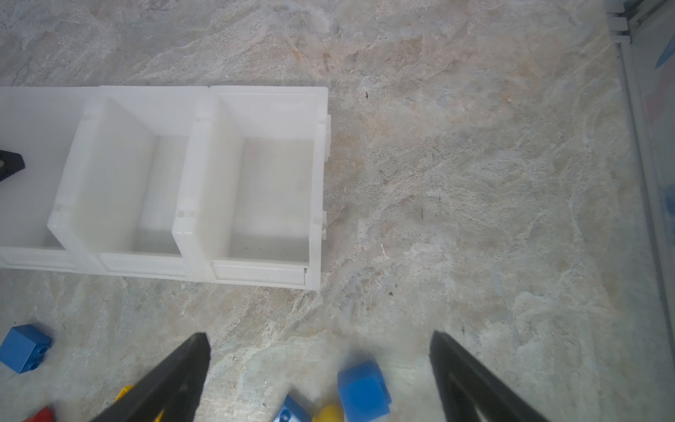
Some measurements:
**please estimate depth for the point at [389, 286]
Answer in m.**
Looks like 0.260 metres.

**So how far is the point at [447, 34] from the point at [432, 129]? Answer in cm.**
~14.1 centimetres

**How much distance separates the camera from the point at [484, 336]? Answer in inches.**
Roughly 9.6 inches from the viewpoint.

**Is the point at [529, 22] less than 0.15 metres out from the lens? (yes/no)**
no

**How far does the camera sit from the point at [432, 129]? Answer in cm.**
29.8 centimetres, roughly.

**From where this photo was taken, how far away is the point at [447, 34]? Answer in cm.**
The depth is 32.8 centimetres.

